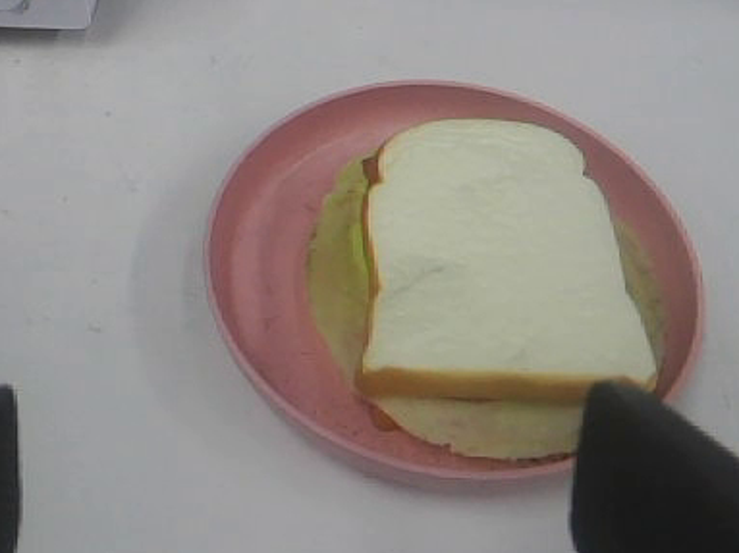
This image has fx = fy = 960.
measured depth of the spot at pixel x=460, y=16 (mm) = 550
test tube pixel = Not in frame
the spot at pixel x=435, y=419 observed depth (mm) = 373
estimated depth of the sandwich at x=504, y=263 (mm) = 381
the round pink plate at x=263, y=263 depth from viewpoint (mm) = 426
